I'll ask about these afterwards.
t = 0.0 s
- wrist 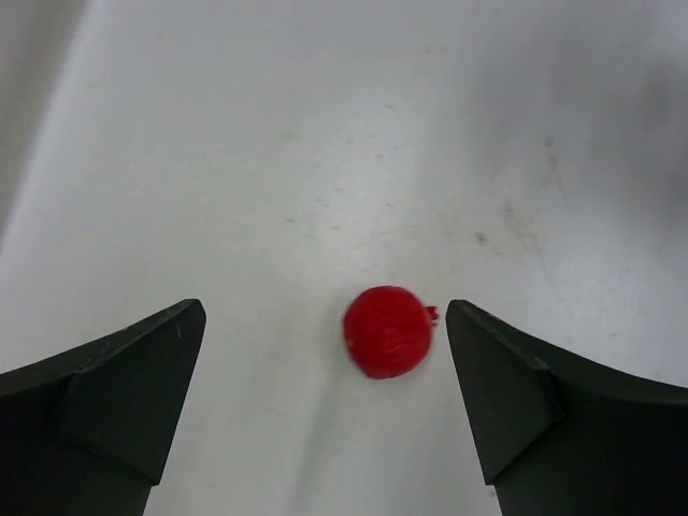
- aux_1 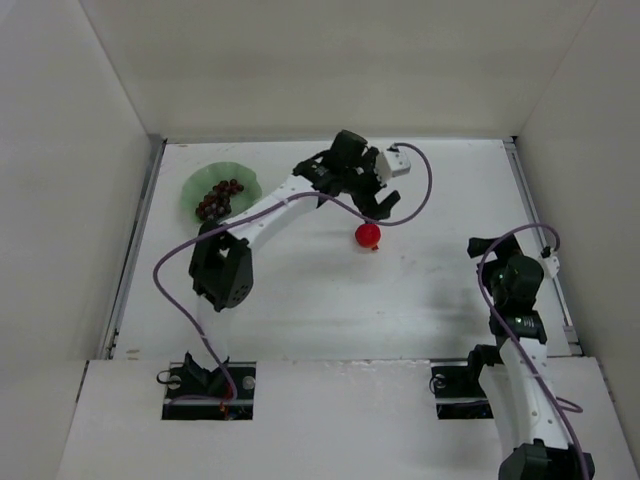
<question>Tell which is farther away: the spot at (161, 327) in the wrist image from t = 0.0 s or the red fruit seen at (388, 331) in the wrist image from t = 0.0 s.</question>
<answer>The red fruit seen at (388, 331) in the wrist image from t = 0.0 s</answer>
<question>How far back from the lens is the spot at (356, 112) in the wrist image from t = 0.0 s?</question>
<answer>Roughly 36.2 cm</answer>
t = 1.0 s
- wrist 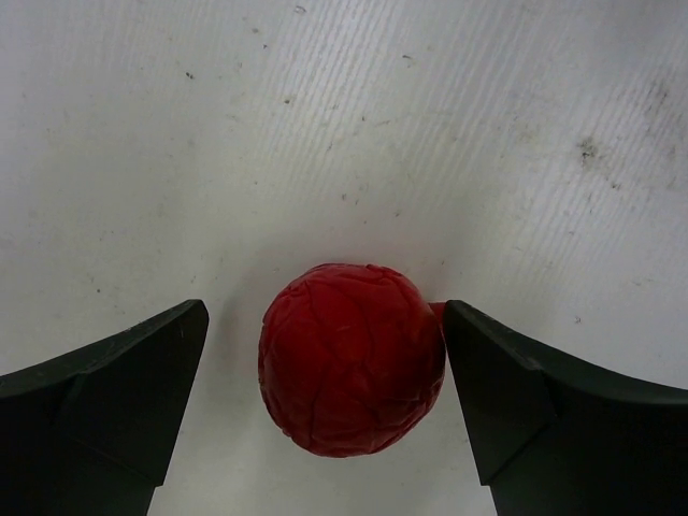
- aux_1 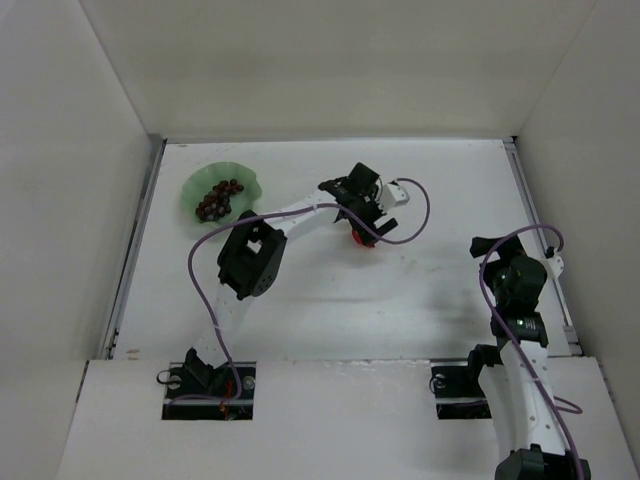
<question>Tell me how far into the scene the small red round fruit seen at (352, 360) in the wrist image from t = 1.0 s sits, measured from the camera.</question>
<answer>Roughly 12.6 cm</answer>
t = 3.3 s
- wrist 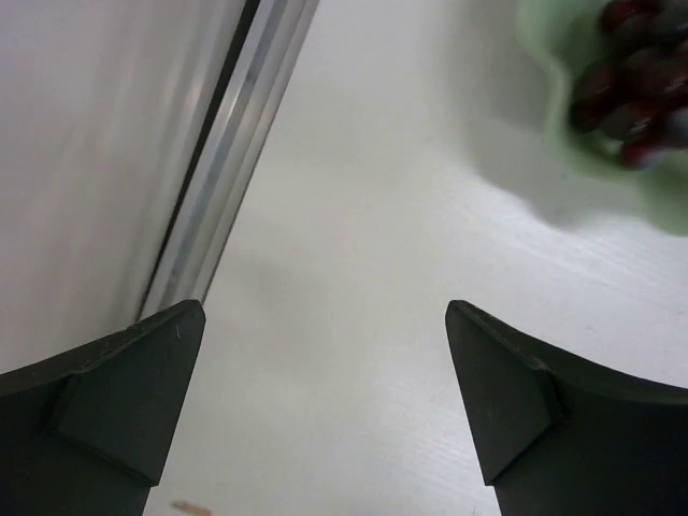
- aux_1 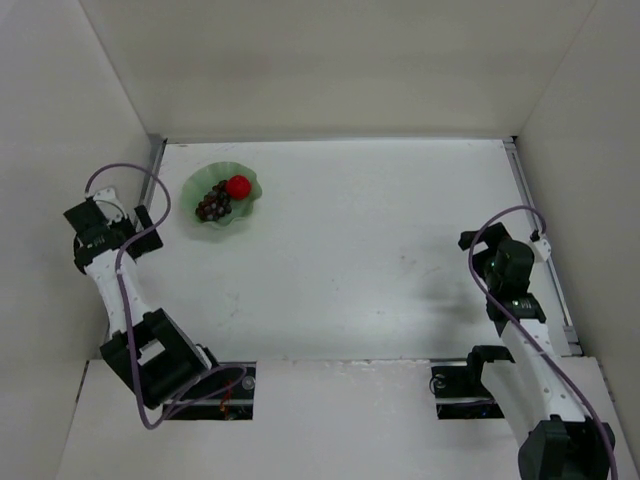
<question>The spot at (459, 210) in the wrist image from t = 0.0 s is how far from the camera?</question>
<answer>Roughly 34.4 cm</answer>
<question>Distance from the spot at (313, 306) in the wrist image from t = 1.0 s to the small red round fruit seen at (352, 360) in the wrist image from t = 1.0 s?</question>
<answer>Roughly 2.2 cm</answer>
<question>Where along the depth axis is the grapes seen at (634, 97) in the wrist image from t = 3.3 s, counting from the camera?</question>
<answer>Roughly 21.1 cm</answer>
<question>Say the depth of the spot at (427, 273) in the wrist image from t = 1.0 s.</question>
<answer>Roughly 17.8 cm</answer>
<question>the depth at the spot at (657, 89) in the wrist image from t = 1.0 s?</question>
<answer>Roughly 15.7 cm</answer>
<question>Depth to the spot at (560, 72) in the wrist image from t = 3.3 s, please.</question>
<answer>Roughly 22.9 cm</answer>
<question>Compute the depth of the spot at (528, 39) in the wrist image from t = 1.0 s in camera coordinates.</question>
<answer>Roughly 15.5 cm</answer>
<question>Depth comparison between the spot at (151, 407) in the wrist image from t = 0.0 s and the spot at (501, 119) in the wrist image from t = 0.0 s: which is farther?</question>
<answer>The spot at (501, 119) in the wrist image from t = 0.0 s</answer>
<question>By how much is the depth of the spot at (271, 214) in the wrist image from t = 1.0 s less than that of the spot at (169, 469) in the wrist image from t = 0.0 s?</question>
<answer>17.6 cm</answer>
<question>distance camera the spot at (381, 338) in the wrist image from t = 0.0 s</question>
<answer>Roughly 28.4 cm</answer>
